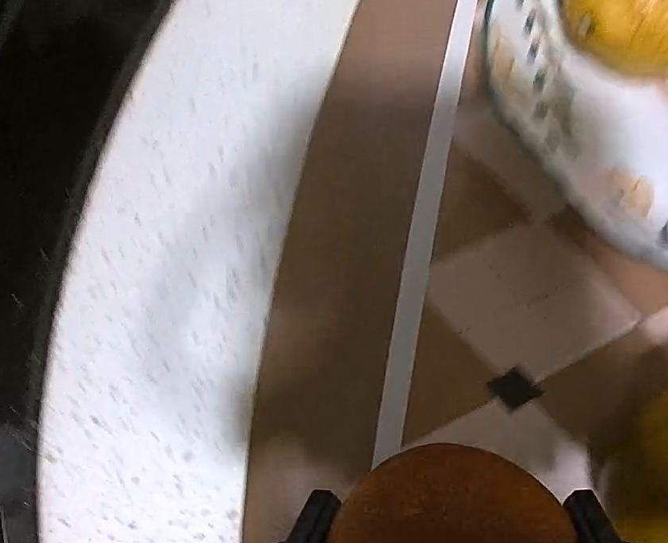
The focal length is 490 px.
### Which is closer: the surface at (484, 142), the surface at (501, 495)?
The surface at (501, 495)

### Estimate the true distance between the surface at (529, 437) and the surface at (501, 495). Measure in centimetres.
~7.0 cm

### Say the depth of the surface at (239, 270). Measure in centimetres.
~16.1 cm

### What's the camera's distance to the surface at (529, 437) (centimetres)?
~13.6 cm

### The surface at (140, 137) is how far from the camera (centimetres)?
~18.2 cm

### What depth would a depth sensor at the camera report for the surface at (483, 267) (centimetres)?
~15.2 cm

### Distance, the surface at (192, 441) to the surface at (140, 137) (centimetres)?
~11.7 cm

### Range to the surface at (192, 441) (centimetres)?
~14.9 cm

